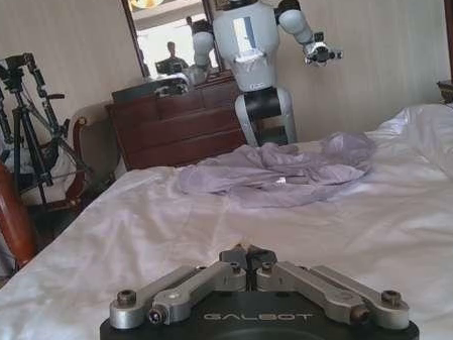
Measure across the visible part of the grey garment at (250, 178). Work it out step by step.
Physical span ≈ 57.4 cm
Edges: (180, 187), (368, 163)
Span in the image = √((368 - 180)² + (187 - 163)²) = 190 px
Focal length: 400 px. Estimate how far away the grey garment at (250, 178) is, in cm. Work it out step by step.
Depth = focal length × physical span / span in the image = 400 × 57.4 / 190 = 120.8 cm
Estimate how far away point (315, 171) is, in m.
1.001
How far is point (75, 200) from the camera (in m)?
3.052
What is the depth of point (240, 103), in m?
1.958
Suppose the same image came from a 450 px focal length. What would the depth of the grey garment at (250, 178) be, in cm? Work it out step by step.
Depth = focal length × physical span / span in the image = 450 × 57.4 / 190 = 135.9 cm
